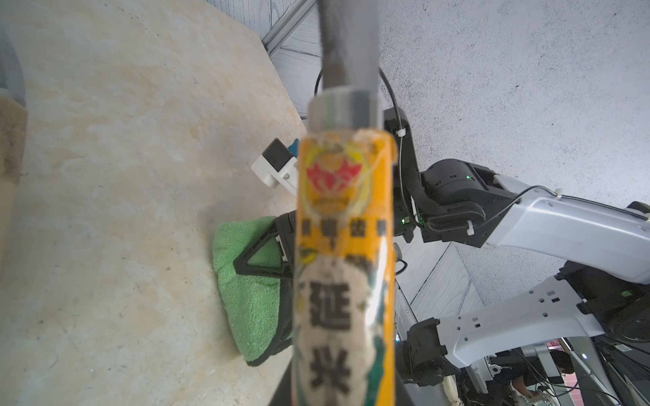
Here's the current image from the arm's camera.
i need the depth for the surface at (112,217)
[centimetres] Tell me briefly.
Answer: Measured from the camera, the surface at (112,217) is 19.9 cm away.
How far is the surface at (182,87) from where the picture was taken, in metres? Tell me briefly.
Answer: Along the camera's viewing axis, the surface at (182,87) is 0.323 m out.
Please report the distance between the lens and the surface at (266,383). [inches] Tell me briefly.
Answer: The estimated depth of the surface at (266,383) from the camera is 2.7 in.
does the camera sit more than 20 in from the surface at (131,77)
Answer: nope
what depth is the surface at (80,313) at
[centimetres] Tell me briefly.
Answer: The distance between the lens and the surface at (80,313) is 16.2 cm.
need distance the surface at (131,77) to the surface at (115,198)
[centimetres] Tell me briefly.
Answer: A string stretched from the surface at (131,77) to the surface at (115,198) would measure 15.3 cm.
